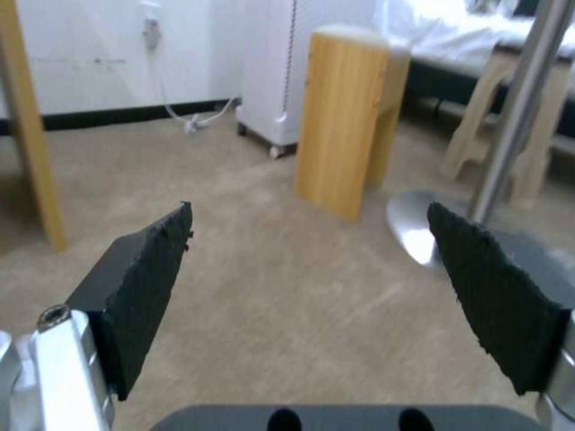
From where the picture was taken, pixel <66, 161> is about 965 millimetres away.
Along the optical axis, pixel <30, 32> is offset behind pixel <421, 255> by 200 millimetres.
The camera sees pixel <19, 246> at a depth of 640 millimetres.
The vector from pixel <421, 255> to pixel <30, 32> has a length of 1418 millimetres.
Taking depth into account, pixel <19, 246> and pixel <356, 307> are 755 millimetres apart.
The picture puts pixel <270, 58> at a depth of 1153 millimetres.
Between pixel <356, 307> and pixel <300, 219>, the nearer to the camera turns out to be pixel <356, 307>.
